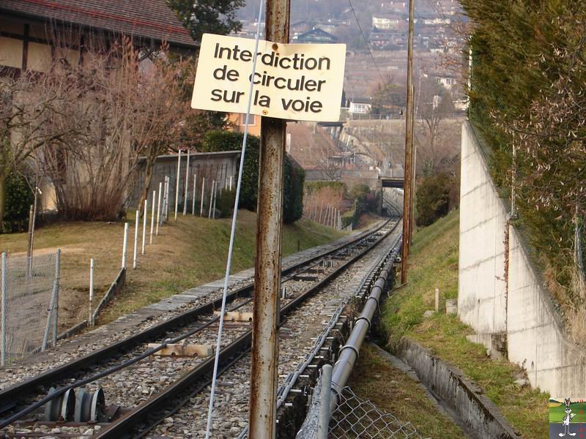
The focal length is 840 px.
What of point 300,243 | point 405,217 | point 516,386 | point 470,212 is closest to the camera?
point 516,386

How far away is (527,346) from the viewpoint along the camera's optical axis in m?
10.5

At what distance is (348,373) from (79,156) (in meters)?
22.2

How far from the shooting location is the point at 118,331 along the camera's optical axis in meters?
15.0

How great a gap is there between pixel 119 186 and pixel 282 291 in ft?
38.4

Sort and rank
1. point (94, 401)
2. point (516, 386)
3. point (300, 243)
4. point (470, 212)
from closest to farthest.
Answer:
1. point (94, 401)
2. point (516, 386)
3. point (470, 212)
4. point (300, 243)

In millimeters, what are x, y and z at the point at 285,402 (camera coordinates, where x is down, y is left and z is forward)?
(2042, 86, 9422)

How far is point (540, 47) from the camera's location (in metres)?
10.2

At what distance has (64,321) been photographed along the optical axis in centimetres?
1622

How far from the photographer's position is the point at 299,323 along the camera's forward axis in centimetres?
1684

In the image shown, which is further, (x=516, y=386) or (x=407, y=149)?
(x=407, y=149)

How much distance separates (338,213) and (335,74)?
73654 millimetres

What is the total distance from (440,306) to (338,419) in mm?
7787

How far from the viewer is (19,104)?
2592cm

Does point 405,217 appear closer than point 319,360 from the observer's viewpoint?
No

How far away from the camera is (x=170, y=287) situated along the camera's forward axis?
21.5m

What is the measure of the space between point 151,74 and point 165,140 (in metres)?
2.66

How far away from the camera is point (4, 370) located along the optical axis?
1162 centimetres

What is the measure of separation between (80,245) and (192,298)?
727 cm

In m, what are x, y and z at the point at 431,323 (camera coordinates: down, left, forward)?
(1.92, -2.56, 15.53)

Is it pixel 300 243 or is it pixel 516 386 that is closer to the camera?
pixel 516 386

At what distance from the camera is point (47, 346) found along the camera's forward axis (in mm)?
13922

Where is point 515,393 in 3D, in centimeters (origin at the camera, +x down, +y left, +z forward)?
(213, -272, 1030)
